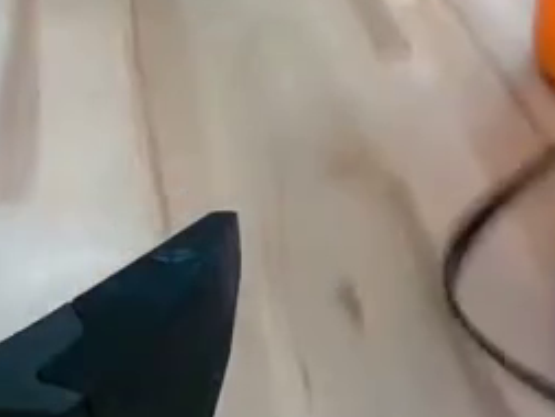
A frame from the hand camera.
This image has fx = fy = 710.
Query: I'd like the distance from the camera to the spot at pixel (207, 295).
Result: About 3.5 in from the camera.
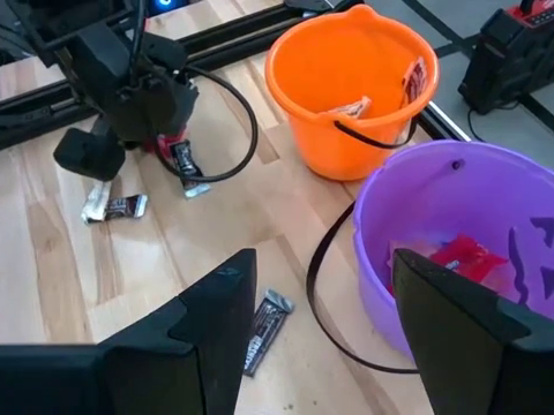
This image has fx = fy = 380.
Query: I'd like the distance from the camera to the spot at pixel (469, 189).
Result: About 13.2 in from the camera.
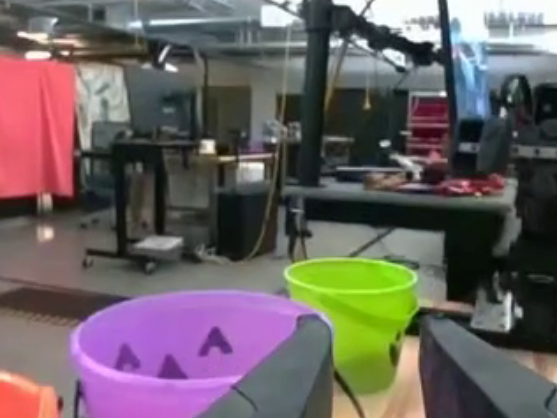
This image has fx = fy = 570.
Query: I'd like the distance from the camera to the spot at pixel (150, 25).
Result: About 245.8 in from the camera.
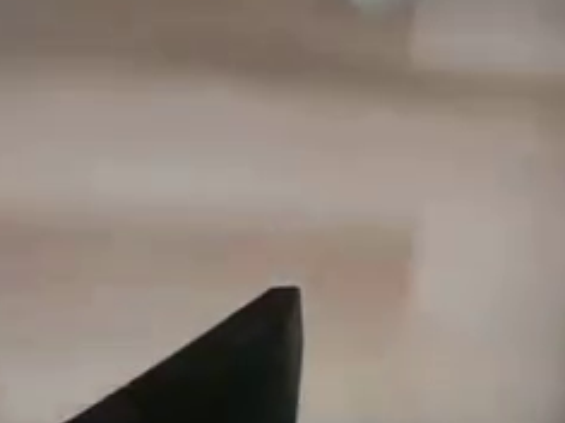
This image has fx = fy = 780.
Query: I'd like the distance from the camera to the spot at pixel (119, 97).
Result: About 7.2 in from the camera.
